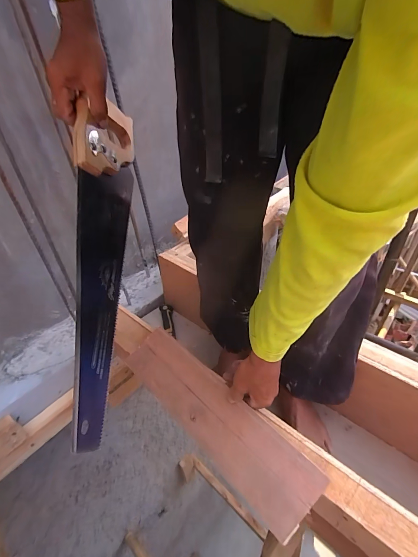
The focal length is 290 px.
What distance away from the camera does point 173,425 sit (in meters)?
1.38

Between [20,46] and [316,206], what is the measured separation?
76.0 cm

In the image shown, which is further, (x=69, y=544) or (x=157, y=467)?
(x=157, y=467)

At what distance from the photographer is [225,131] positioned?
1.357ft

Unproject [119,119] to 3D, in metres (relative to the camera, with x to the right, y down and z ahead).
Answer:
(-0.155, -0.269, 0.545)

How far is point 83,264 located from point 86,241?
0.119 ft

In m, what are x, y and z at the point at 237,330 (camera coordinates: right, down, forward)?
(0.065, 0.124, 0.653)

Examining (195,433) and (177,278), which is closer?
(195,433)

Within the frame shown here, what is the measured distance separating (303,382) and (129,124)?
0.60 m

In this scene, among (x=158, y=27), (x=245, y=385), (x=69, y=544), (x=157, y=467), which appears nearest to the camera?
(x=245, y=385)

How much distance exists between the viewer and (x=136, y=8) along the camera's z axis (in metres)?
0.82

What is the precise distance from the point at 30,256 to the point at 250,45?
68.8 centimetres

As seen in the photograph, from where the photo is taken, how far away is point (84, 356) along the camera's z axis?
13.27 inches

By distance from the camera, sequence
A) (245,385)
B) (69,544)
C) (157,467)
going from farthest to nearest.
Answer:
1. (157,467)
2. (69,544)
3. (245,385)

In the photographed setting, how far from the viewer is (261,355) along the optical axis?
379mm

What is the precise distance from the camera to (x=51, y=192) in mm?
804

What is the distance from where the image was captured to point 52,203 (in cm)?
81.4

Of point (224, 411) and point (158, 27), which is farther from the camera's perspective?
point (158, 27)

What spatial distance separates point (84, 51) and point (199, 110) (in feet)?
0.57

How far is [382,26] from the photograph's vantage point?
0.516 feet

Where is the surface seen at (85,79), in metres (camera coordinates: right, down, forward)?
(-0.168, -0.266, 0.438)

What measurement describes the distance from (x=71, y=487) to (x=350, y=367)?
42.56 inches

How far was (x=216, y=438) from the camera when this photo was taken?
43.2 centimetres
